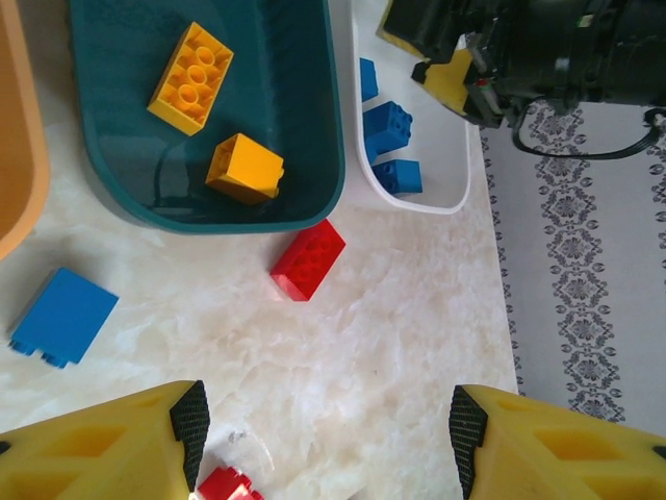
Q: Before grasping the dark teal bowl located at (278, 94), what lateral and vertical alignment move is needed? [inches]
A: left: 1.6 in and up: 1.7 in
Q: Approach-axis distance from fingertips to the dark teal bowl, please. [inches]
A: around 10.9 in
Q: How far ahead, along the approach direction, is the blue brick located at (60, 325) from the gripper fingers? [inches]
A: around 3.6 in
